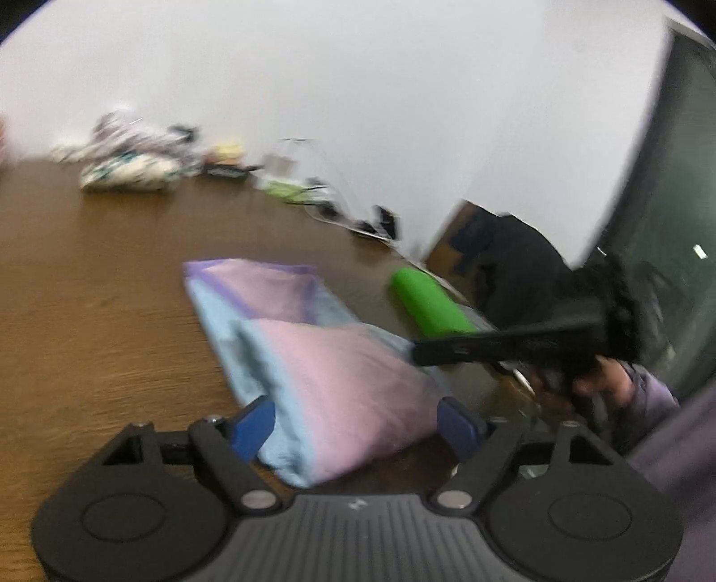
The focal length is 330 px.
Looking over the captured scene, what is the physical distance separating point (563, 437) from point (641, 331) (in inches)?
7.75

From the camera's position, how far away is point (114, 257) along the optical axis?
0.251m

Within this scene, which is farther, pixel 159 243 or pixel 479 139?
pixel 479 139

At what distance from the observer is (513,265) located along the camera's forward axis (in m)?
0.843

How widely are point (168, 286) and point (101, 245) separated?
105 mm

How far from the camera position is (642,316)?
188 mm

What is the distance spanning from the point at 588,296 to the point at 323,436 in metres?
0.243

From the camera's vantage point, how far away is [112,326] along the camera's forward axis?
188 millimetres

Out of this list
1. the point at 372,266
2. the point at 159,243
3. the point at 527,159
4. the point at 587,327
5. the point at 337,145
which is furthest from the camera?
the point at 527,159

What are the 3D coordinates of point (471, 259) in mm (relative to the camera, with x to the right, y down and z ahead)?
(357, -201, 994)

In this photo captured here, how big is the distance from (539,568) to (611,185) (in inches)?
54.24

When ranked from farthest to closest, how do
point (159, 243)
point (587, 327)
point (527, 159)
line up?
point (527, 159), point (159, 243), point (587, 327)

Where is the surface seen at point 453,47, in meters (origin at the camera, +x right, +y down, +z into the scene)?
(0.327, -0.948, 0.811)

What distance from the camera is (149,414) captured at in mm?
153

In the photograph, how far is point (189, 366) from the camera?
0.197 meters

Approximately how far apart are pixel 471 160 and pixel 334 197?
0.790 m

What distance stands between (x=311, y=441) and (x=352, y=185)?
0.959 meters

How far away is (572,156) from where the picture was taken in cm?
97.2

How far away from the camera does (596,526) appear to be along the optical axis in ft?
0.128

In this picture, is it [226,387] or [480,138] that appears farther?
[480,138]

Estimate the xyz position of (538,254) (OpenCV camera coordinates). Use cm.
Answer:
(50.7, -19.3, 82.4)

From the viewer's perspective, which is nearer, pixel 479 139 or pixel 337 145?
pixel 337 145

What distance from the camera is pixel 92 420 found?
129 mm
